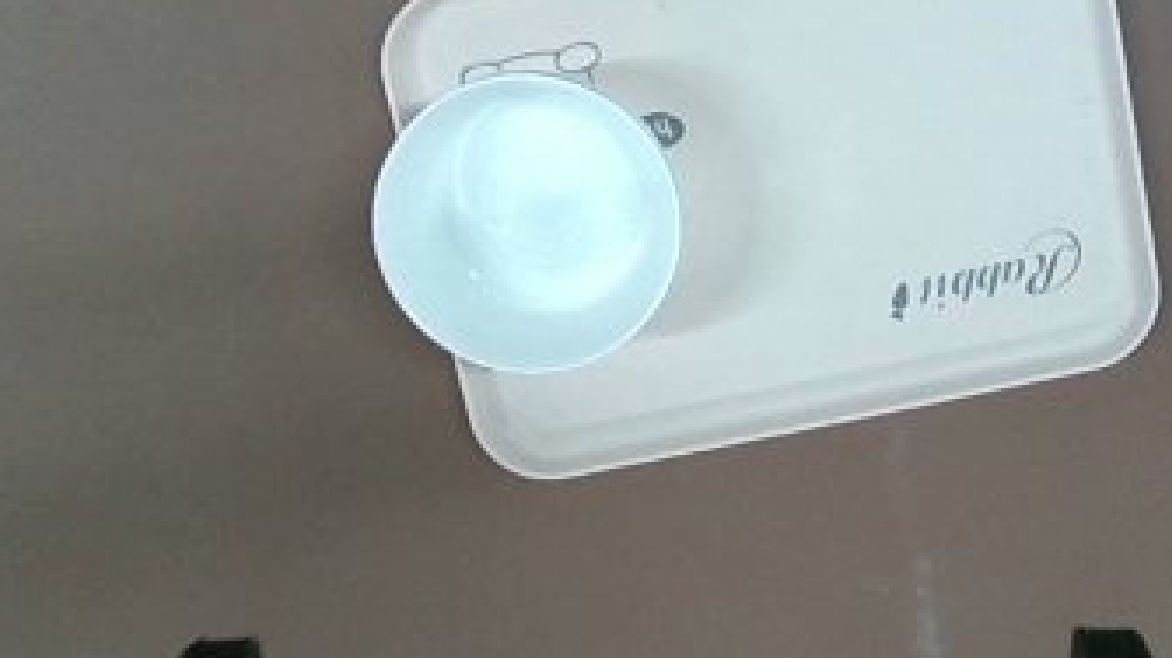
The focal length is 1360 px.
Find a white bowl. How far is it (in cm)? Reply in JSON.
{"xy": [526, 197], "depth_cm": 56.6}
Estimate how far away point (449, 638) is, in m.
0.615
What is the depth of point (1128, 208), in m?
0.589
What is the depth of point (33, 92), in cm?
56.8
